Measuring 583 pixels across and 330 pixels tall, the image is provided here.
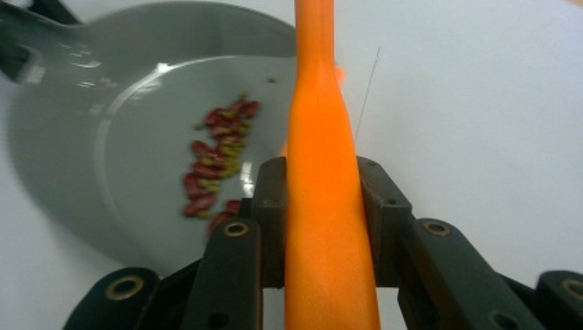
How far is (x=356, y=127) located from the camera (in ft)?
0.631

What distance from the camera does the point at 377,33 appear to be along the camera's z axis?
0.248m

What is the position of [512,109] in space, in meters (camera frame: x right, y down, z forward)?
(0.151, -0.038, 0.202)

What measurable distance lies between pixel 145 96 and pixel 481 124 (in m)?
0.227

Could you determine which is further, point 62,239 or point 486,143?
point 486,143

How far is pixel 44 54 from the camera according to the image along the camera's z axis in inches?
7.09

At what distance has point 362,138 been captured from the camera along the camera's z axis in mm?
188

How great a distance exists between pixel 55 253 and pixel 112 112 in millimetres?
95

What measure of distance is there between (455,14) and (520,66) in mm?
76

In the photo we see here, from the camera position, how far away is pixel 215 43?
0.231m

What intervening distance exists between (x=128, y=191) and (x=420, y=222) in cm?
15.3

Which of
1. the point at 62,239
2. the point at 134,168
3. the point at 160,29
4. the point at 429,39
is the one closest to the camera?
the point at 62,239

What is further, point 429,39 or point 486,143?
point 429,39

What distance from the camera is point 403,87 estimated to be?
0.213 metres

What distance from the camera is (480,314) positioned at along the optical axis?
1.83 inches

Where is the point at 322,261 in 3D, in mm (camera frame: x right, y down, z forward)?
(8, 24, 74)

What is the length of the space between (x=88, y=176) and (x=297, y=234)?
0.492ft

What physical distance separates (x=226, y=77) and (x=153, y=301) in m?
0.186

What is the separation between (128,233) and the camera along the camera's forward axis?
6.02 inches

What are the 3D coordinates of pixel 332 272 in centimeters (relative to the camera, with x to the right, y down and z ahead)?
(1.0, 2.6, 7.2)

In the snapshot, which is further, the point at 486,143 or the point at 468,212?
the point at 486,143

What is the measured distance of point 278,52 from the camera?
233mm

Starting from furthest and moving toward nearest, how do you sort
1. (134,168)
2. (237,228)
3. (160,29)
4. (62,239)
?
1. (160,29)
2. (134,168)
3. (62,239)
4. (237,228)
